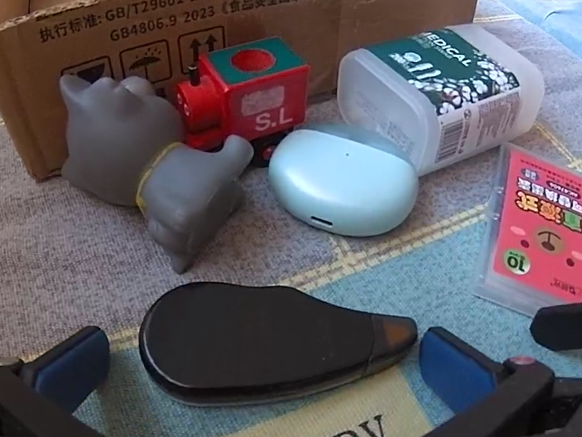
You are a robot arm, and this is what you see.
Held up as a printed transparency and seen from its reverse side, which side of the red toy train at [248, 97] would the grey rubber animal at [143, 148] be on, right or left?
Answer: right
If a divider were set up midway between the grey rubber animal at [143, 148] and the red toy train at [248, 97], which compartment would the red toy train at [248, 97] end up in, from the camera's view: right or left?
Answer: right
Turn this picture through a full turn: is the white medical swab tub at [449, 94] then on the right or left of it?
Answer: right
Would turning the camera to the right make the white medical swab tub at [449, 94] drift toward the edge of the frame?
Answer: no
